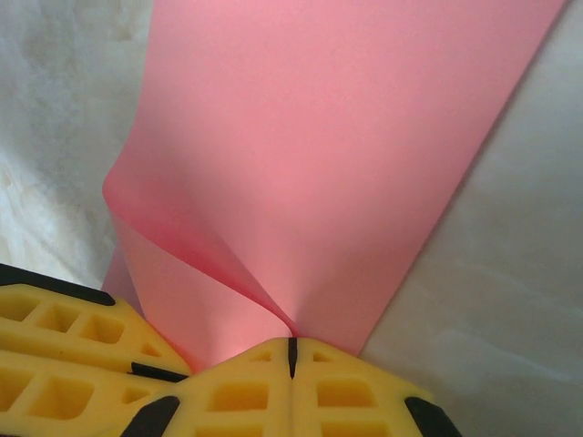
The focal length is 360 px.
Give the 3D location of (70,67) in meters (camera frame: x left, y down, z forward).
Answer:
(0.086, -0.060, 0.138)

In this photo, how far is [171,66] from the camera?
10.4cm

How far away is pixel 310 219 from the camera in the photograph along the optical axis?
0.086 meters

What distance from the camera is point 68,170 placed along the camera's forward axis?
0.156 m

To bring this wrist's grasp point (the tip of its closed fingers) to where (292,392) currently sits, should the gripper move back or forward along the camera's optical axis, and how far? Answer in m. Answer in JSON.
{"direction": "back", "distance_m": 0.028}

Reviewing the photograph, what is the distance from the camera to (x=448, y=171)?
66 millimetres

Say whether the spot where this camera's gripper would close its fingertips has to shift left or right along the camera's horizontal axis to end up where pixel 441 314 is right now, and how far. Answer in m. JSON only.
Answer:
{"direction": "right", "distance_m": 0.030}

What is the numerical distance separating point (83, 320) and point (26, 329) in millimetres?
13

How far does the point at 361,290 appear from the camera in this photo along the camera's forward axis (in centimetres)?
8.2

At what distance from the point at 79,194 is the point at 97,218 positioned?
16 mm

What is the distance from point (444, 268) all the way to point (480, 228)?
0.034ft

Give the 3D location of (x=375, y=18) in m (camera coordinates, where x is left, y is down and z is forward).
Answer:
(-0.016, -0.039, 0.068)

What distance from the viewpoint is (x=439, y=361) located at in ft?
0.244

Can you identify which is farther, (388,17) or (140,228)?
(140,228)

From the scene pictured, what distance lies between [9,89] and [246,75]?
0.159 metres

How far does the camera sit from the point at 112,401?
0.262 ft

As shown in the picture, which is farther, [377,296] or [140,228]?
[140,228]

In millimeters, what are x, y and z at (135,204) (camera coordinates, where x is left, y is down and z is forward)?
(57, -7, 130)

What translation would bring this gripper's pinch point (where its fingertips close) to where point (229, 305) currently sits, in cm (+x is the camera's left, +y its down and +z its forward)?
(2.0, -1.0, 1.6)

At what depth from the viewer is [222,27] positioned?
9.1 centimetres

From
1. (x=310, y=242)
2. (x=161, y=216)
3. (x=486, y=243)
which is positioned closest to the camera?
(x=486, y=243)

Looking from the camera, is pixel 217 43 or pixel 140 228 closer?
pixel 217 43

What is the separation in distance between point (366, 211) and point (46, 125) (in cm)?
15.7

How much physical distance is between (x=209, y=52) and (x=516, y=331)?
0.314ft

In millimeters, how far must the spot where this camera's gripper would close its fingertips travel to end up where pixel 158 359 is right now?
37

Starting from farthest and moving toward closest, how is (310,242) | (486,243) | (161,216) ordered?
1. (161,216)
2. (310,242)
3. (486,243)

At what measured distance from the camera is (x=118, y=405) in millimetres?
80
